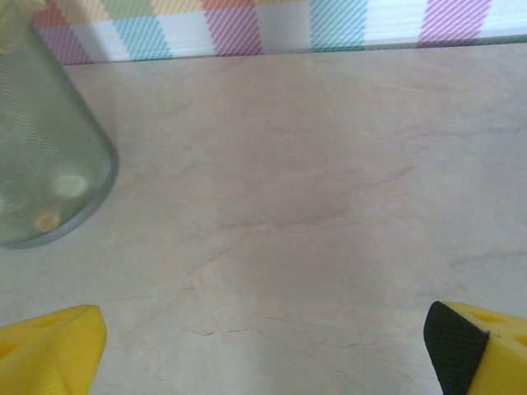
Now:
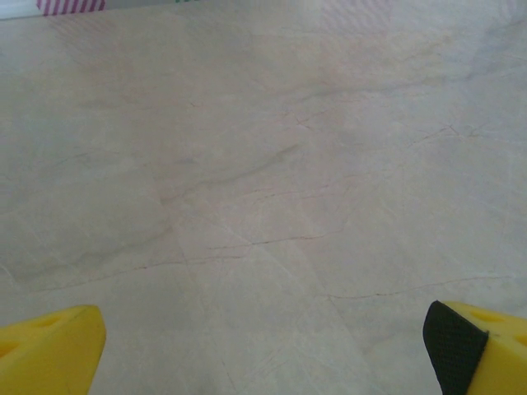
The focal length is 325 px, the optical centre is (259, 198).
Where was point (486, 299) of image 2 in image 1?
[510, 249]
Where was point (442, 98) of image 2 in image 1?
[499, 143]
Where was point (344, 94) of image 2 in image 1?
[439, 136]
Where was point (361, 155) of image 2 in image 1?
[449, 175]
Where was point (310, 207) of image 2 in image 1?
[422, 201]
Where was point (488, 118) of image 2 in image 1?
[525, 158]
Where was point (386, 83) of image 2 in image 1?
[465, 130]
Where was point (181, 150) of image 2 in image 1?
[345, 164]
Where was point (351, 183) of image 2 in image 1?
[444, 190]
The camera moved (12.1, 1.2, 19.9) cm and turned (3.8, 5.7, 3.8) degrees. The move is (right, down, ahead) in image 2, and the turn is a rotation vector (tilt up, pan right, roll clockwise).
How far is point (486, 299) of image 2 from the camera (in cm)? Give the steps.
Match in image 1: (510, 249)
Lens distortion: small
Corrected for the turn = (510, 249) rotated by (-3.8, -5.7, -3.8) degrees = (467, 252)
Disparity in y = 252 − 299 = -47 px
Pixels from centre = 252 − 198 = 54 px
Depth = (focal length × move down − pixels from centre × move ahead) ÷ disparity = (325 × 1.2 − 54 × 19.9) ÷ (-47) = (390 − 1074.6) ÷ (-47) = -684.6 ÷ (-47) = 14.6 cm
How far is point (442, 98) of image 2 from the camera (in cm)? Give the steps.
Match in image 1: (499, 143)
Lens distortion: small
Corrected for the turn = (499, 143) rotated by (-3.8, -5.7, -3.8) degrees = (447, 154)
Disparity in y = 154 − 98 = 56 px
Pixels from centre = 154 − 198 = -44 px
Depth = (focal length × move down − pixels from centre × move ahead) ÷ disparity = (325 × 1.2 − (-44) × 19.9) ÷ 56 = (390 − (-875.6)) ÷ 56 = 1265.6 ÷ 56 = 22.6 cm
